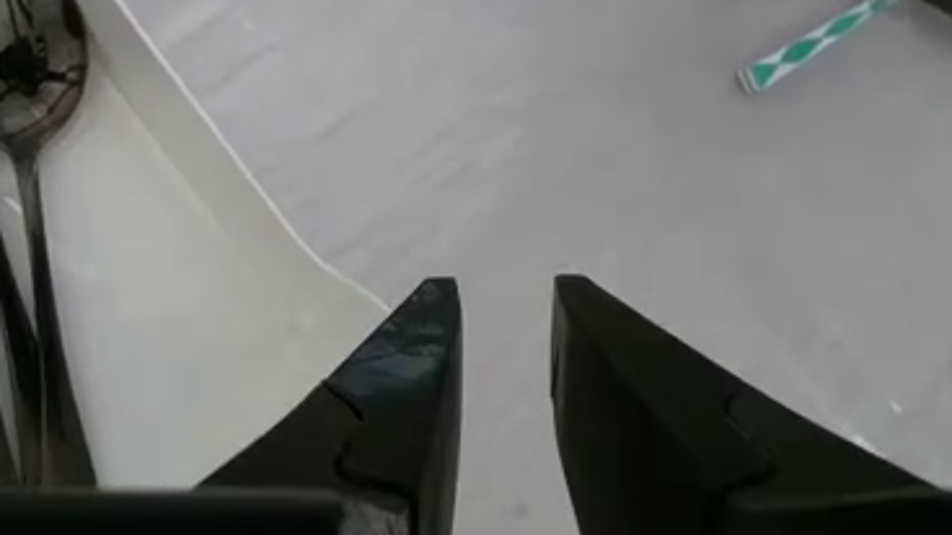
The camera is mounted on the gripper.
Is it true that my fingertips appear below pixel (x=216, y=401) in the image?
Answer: No.
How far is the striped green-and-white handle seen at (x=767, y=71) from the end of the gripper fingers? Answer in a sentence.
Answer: It's 280 mm.
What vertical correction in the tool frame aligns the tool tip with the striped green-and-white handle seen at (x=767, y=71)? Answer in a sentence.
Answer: Move the gripper 24 mm down.
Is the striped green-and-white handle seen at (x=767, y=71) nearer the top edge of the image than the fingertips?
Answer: Yes.
